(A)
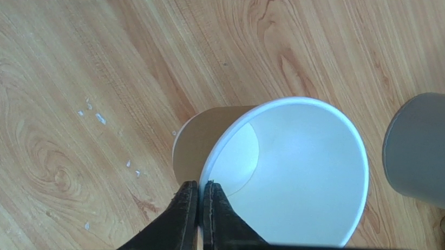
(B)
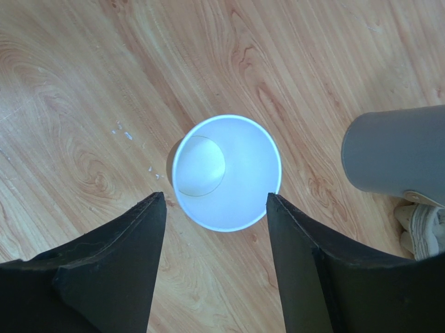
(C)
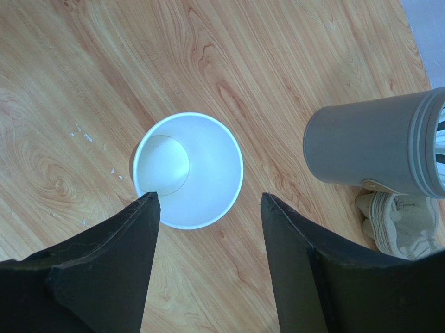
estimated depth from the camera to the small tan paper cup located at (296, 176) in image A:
19 centimetres
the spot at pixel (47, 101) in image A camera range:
23 centimetres
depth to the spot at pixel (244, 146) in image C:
35 centimetres
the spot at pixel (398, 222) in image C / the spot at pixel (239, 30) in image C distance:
36 centimetres
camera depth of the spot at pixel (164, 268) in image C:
31 centimetres
